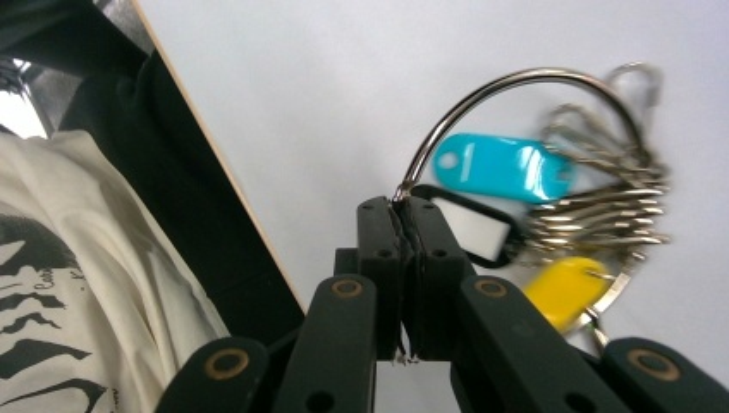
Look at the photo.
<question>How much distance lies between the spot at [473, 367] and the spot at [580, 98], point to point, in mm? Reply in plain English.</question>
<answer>Roughly 105 mm.</answer>
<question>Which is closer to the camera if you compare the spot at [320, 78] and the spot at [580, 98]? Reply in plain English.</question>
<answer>The spot at [580, 98] sits closer.</answer>
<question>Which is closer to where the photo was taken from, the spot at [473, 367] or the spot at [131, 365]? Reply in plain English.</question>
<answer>Looks like the spot at [473, 367].</answer>
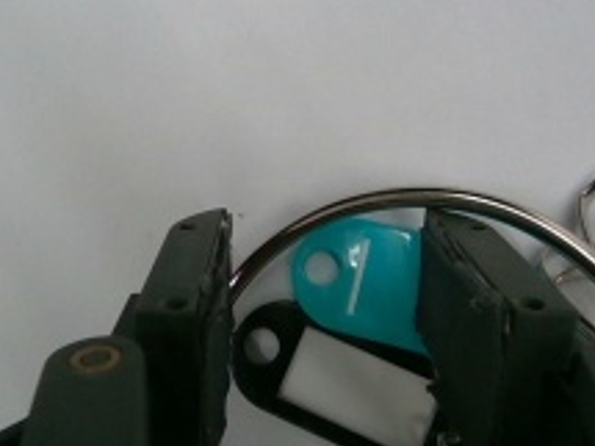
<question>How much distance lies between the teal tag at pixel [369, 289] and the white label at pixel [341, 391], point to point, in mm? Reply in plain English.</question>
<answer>Roughly 22 mm.</answer>
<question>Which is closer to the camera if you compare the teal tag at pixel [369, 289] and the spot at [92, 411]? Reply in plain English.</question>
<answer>The spot at [92, 411] sits closer.</answer>
